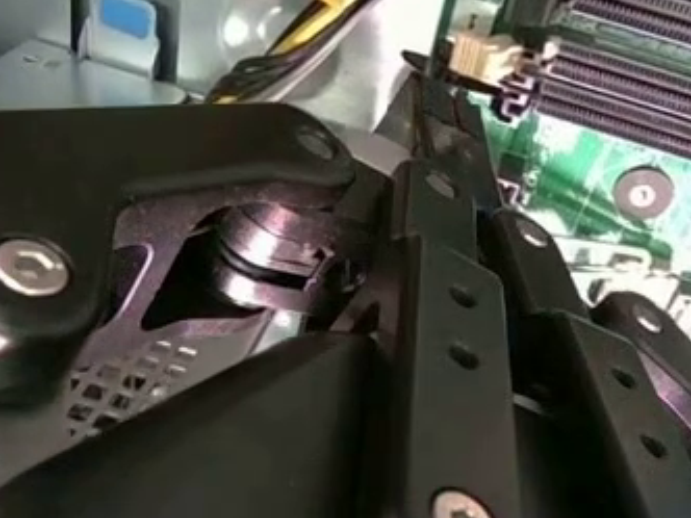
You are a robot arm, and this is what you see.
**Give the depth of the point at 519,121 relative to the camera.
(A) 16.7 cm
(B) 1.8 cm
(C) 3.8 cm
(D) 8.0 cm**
A

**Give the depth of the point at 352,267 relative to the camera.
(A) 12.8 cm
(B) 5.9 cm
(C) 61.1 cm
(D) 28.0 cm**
A

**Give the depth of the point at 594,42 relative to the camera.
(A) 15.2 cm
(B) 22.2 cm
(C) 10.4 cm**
A

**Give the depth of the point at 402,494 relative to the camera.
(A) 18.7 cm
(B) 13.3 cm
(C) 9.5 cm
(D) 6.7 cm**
D

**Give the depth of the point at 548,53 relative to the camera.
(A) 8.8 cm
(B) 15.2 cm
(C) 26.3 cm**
B

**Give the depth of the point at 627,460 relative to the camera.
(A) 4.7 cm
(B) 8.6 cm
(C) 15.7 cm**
B

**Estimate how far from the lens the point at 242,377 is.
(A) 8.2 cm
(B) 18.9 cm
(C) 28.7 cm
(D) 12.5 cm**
A

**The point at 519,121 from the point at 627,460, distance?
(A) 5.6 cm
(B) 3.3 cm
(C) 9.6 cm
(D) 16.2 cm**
C

